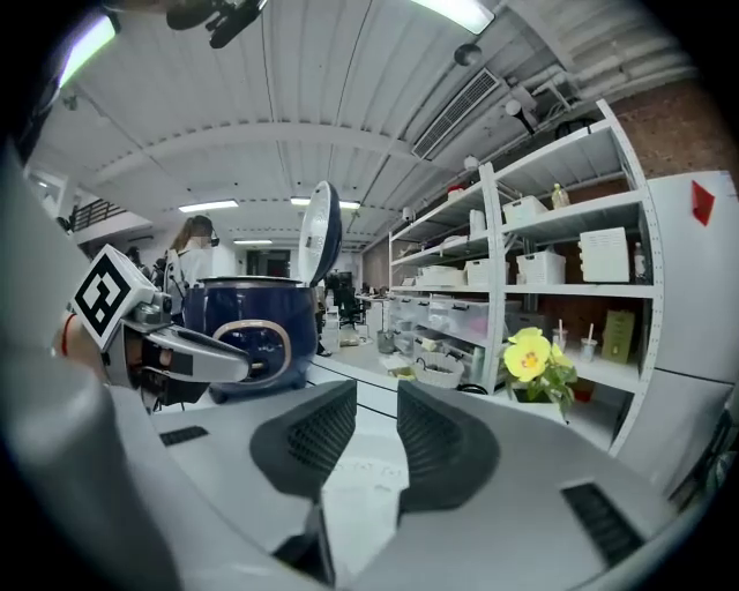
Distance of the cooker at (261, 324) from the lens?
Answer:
0.24 m
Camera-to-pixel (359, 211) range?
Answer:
3.96 m
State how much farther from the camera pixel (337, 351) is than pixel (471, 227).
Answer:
1.28 m
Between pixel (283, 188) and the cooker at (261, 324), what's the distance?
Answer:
3.53 m
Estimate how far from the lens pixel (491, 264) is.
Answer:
1.10 m
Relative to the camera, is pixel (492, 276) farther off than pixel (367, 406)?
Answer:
yes
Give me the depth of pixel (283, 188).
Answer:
2.71 m
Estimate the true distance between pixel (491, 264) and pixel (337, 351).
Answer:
2.36 m
